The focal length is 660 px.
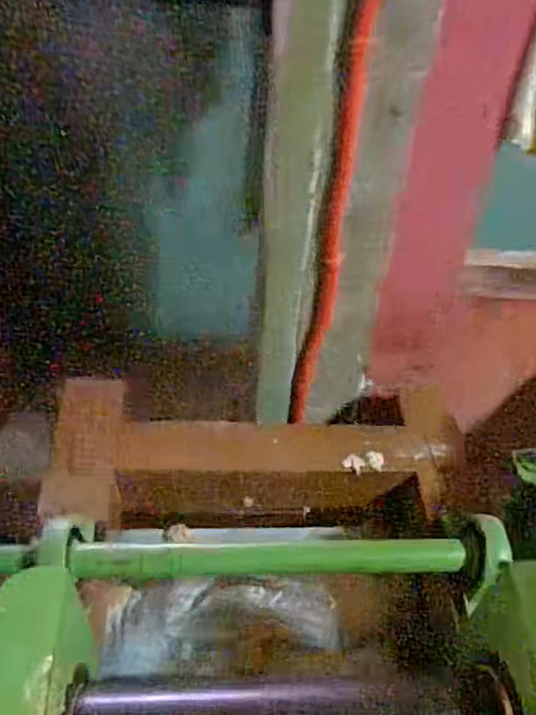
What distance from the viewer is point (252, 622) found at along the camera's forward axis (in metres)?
0.994

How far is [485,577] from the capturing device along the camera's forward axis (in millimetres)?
756

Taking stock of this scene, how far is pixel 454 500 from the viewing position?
953 millimetres

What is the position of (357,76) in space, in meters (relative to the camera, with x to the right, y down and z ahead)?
(0.109, -0.332, 0.868)

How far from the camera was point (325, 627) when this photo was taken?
3.212 feet

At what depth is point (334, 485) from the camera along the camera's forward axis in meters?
1.008

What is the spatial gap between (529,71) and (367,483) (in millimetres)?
578

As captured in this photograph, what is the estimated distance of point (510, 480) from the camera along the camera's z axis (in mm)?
931

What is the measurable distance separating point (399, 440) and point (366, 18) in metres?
0.557

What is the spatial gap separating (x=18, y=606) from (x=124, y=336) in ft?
2.031

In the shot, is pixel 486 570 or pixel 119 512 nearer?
pixel 486 570

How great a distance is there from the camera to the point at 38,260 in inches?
42.12

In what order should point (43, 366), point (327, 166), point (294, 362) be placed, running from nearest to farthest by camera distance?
point (327, 166) < point (43, 366) < point (294, 362)

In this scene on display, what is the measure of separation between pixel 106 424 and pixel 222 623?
370 mm

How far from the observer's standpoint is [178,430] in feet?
3.632

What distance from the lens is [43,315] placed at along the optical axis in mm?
1059

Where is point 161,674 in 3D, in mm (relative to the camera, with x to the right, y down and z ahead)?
(-167, 494, 957)

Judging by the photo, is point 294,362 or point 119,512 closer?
point 119,512

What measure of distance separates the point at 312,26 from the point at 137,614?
83.4cm

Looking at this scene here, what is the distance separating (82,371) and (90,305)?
0.110m

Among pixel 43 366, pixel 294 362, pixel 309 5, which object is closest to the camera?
pixel 309 5

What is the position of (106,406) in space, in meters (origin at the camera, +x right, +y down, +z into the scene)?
(-0.262, 0.086, 1.067)
